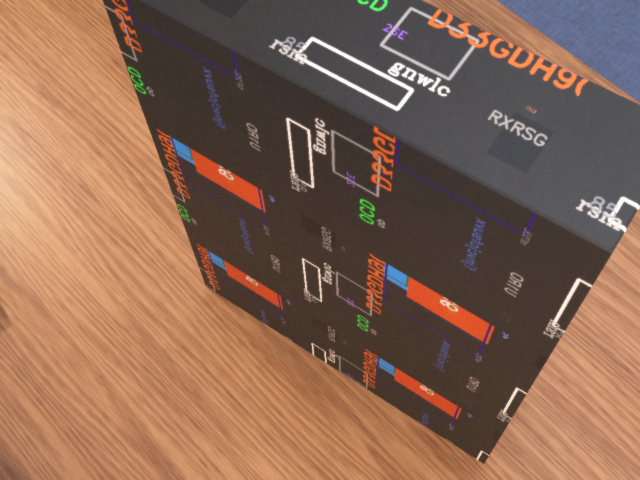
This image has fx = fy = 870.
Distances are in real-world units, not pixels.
The spot at (224, 206) and the spot at (397, 358) sit about 11.7 centimetres from each other.
The spot at (420, 306) appears at a camera distance of 36.8 centimetres.
Between the spot at (397, 284) and the spot at (102, 39), the distance is 38.1 centimetres.
